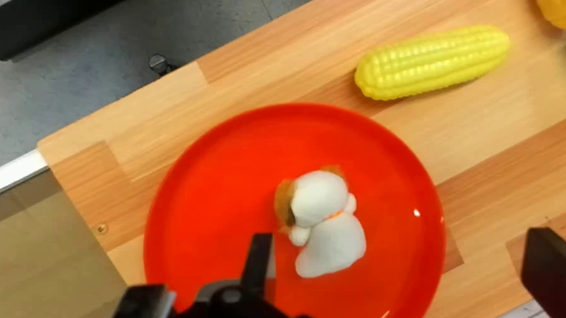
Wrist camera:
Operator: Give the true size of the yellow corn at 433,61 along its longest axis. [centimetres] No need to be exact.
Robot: roughly 9 cm
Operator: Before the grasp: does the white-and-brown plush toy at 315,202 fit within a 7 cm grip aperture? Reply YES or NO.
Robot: YES
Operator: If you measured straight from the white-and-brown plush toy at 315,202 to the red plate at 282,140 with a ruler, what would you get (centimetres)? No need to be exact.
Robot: roughly 5 cm
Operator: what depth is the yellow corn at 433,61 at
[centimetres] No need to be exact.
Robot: roughly 26 cm
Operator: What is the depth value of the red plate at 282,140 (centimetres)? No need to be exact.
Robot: roughly 28 cm
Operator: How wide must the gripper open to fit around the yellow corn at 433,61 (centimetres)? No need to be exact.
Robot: roughly 3 cm
